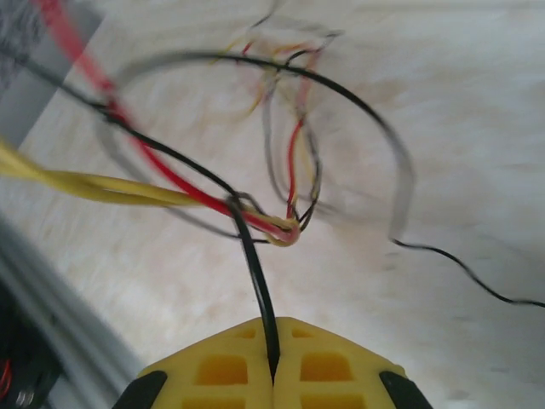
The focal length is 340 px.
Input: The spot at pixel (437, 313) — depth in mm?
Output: Its depth is about 193 mm.
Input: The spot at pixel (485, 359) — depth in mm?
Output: Its depth is about 175 mm.
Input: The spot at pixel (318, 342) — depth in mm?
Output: Its depth is about 75 mm.
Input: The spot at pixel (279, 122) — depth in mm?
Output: Its depth is about 299 mm.
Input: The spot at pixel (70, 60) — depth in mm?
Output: Its depth is about 587 mm.
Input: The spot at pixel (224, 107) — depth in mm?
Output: Its depth is about 339 mm.
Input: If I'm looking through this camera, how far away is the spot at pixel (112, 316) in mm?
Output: I'd estimate 304 mm.
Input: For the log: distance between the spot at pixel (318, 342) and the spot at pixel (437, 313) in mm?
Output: About 149 mm.
